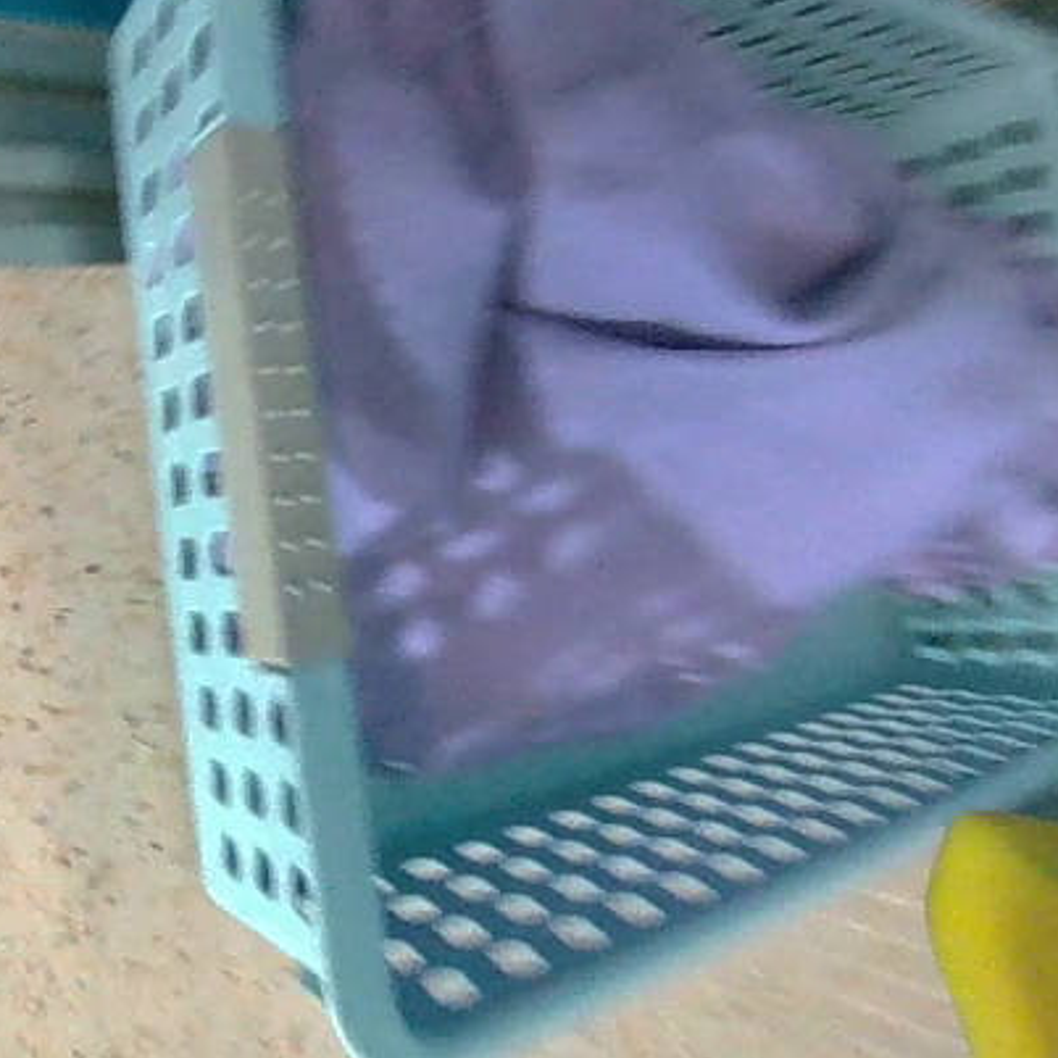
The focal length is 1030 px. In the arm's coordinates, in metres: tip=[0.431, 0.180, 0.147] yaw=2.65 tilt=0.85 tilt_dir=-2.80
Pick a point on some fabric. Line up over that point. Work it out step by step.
Fabric: at (672, 369)
Going straight down, the gripper lands at: (4, 725)
Error right in the image ≈ 0.084 m
Error up in the image ≈ 0.065 m
Image right, in the arm's axes = (cos(yaw), sin(yaw)) = (cos(2.65), sin(2.65)) = (-0.882, 0.472)
Image up, in the arm's axes = (-sin(yaw), cos(yaw)) = (-0.472, -0.882)
Move = error right * image right + error up * image up = 0.084 * (-0.882, 0.472) + 0.065 * (-0.472, -0.882) = (-0.105, -0.018) m
Target = tip + move = (0.431, 0.180) + (-0.105, -0.018) = (0.326, 0.162) m
Length of the move = sqrt((-0.105)^2 + (-0.018)^2) = 0.107 m
Lined up already (within 0.02 m)? 0.107 >= 0.02, so no
